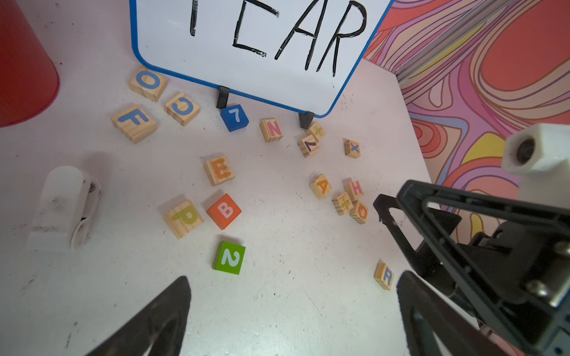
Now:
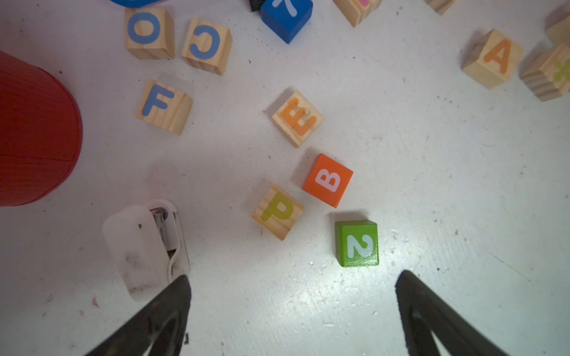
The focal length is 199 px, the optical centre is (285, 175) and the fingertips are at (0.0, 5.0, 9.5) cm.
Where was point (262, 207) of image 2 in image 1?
[175, 210]
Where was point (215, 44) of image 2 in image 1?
[189, 110]
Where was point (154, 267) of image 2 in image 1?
[73, 216]
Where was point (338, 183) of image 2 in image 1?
[231, 214]
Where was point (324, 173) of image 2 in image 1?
[224, 205]
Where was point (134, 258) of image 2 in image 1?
[60, 202]
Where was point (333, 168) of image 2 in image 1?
[231, 204]
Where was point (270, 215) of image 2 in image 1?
[179, 218]
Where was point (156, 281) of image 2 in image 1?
[66, 228]
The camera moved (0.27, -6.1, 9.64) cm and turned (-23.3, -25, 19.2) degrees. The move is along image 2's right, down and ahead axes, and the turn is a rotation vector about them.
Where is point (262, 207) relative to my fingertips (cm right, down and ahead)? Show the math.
In image 1: (175, 210)
Lens distortion: small
Corrected for the turn = (175, 210) rotated by (23.3, 25, -19.2) degrees = (274, 145)
Parallax in y = 145 - 207 = -62 px
Pixels from centre = 145 - 175 = -30 px
Depth = (focal length · move down - pixels from centre · move ahead) / parallax = (199 · (-6.1) - (-30) · 9.64) / (-62) = (-1213.9 - (-289.2)) / (-62) = -924.7 / (-62) = 14.9 cm
Right of the camera ≈ -1.7 cm
Down from the camera ≈ 2.2 cm
Offset = (right, down, depth) - fingertips = (-1.7, 2.2, 14.9) - (0.0, 5.0, 9.5) = (-1.7, -2.8, 5.4) cm
Would closing now pinch that exact spot? no
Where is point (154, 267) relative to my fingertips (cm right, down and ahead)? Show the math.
In image 1: (73, 216)
Lens distortion: small
Corrected for the turn = (73, 216) rotated by (23.3, 25, -19.2) degrees = (215, 171)
Parallax in y = 171 - 267 = -96 px
Pixels from centre = 171 - 175 = -4 px
Depth = (focal length · move down - pixels from centre · move ahead) / parallax = (199 · (-6.1) - (-4) · 9.64) / (-96) = (-1213.9 - (-38.56)) / (-96) = -1175.34 / (-96) = 12.2 cm
Right of the camera ≈ -8.1 cm
Down from the camera ≈ 5.3 cm
Offset = (right, down, depth) - fingertips = (-8.1, 5.3, 12.2) - (0.0, 5.0, 9.5) = (-8.1, 0.3, 2.7) cm
Would closing now pinch that exact spot? no
